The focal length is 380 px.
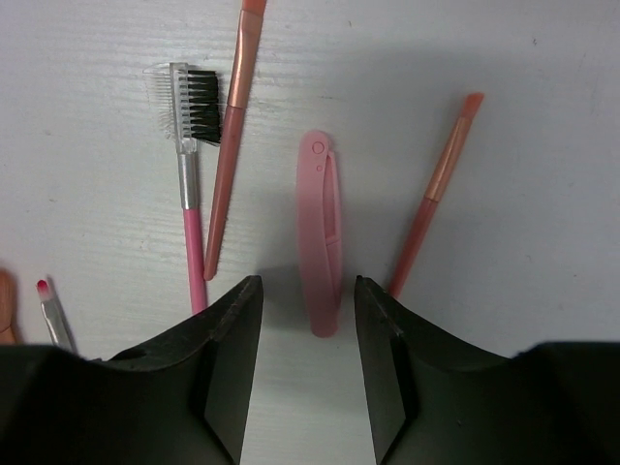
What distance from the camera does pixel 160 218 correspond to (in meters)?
0.14

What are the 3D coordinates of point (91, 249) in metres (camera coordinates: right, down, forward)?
(-0.086, 0.007, 0.151)

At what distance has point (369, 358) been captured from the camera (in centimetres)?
11.4

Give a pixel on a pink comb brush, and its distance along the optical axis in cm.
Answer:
(189, 155), 13.6 cm

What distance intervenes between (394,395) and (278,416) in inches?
4.33

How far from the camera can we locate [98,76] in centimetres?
13.0

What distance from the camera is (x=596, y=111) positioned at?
0.414 ft

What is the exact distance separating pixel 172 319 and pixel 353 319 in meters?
0.07

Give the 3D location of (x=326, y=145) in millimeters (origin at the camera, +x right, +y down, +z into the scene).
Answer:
(7, -29, 131)

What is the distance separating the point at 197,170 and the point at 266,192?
2.6cm

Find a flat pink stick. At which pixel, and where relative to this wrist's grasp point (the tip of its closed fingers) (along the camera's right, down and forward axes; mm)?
(321,232), offset (5, -20, -8)

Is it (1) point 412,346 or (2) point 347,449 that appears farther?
(2) point 347,449

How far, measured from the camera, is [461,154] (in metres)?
0.13

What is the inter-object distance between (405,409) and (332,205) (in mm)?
81

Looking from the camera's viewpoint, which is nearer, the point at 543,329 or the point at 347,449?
the point at 543,329

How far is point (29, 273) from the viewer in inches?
6.13

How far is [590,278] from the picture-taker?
0.14 meters

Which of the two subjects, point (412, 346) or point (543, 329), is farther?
point (543, 329)

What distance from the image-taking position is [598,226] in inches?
5.43
